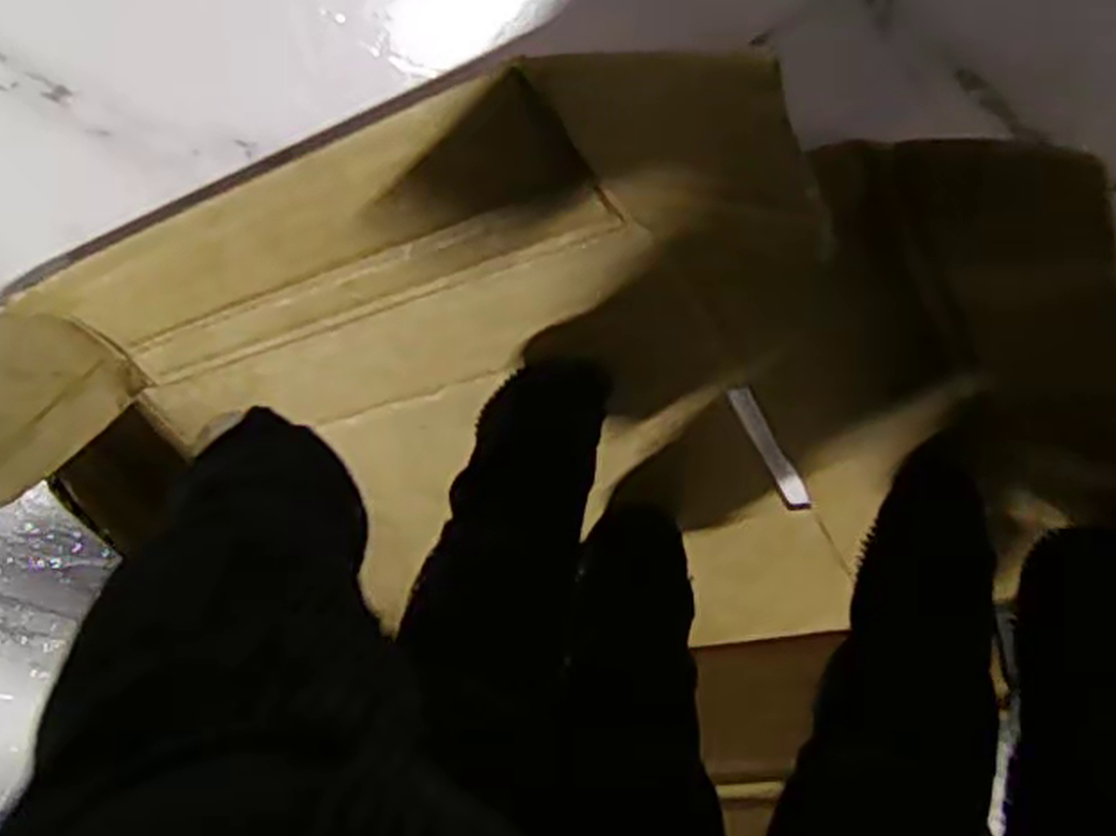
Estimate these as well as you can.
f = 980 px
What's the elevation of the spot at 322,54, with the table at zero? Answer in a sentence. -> It's 0.0 inches up.
